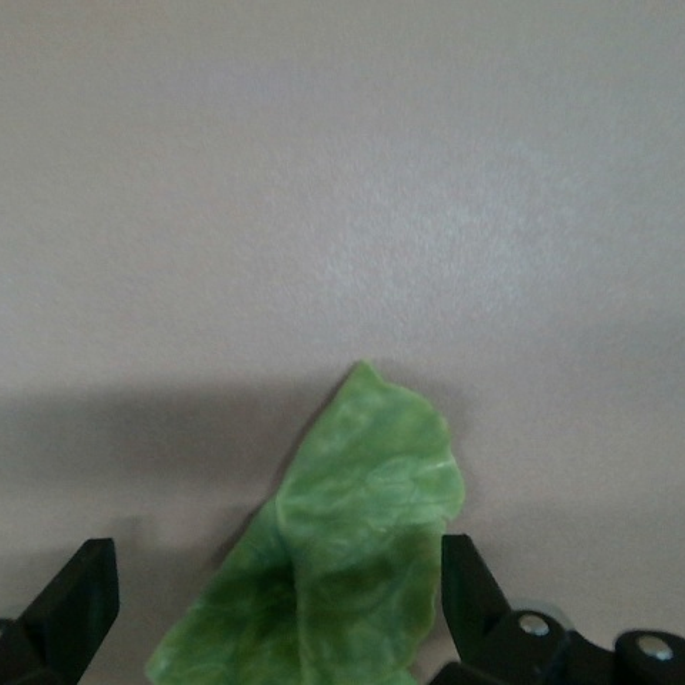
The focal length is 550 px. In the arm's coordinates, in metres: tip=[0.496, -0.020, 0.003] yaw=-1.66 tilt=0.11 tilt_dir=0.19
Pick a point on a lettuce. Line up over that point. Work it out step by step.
Lettuce: at (334, 557)
Going straight down, the gripper lands at: (280, 545)
Error right in the image ≈ 0.016 m
Error up in the image ≈ 0.000 m
Image right, in the arm's axes = (cos(yaw), sin(yaw)) = (cos(-1.66), sin(-1.66)) = (-0.089, -0.996)
Image up, in the arm's axes = (-sin(yaw), cos(yaw)) = (0.996, -0.089)
Move = error right * image right + error up * image up = 0.016 * (-0.089, -0.996) + 0.000 * (0.996, -0.089) = (-0.001, -0.016) m
New position = tip + move = (0.496, -0.020) + (-0.001, -0.016) = (0.495, -0.036) m
Length of the move = sqrt((-0.001)^2 + (-0.016)^2) = 0.016 m
Lined up already (within 0.02 m)? 0.016 < 0.02, so yes
